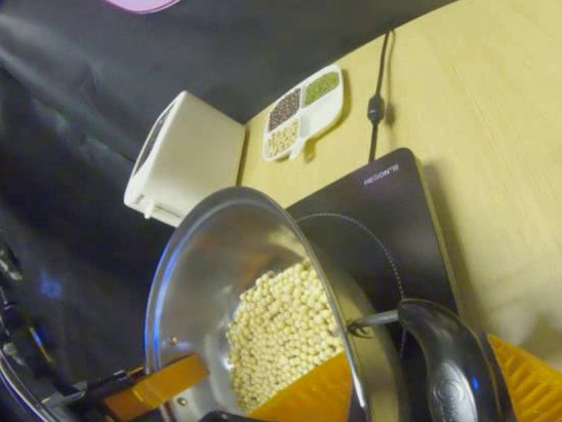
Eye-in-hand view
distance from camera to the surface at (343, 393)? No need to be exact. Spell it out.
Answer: ten centimetres
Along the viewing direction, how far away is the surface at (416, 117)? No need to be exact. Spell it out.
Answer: thirty-three centimetres
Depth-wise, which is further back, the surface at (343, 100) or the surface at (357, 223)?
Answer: the surface at (343, 100)
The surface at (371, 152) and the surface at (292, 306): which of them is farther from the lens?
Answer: the surface at (371, 152)
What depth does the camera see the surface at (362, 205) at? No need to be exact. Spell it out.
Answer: twenty-seven centimetres
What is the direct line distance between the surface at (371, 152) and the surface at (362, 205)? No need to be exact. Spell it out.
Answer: ten centimetres
